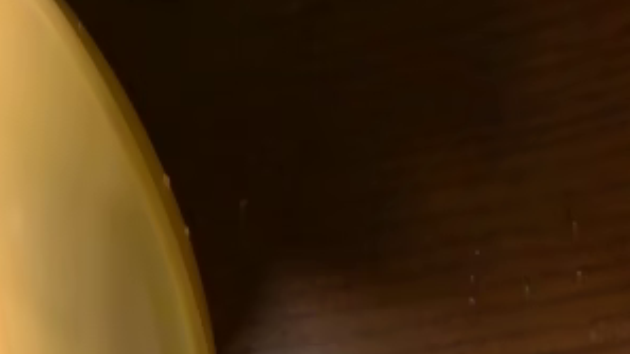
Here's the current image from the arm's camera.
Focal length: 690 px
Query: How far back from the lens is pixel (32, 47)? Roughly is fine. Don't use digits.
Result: Ten centimetres.
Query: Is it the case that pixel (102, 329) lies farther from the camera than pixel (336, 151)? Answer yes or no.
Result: No.
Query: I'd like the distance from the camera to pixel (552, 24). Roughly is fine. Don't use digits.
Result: Fourteen centimetres.
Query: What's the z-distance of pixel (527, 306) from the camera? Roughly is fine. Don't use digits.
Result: Fourteen centimetres.
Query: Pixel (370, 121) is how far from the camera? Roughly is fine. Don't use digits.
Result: Fourteen centimetres.
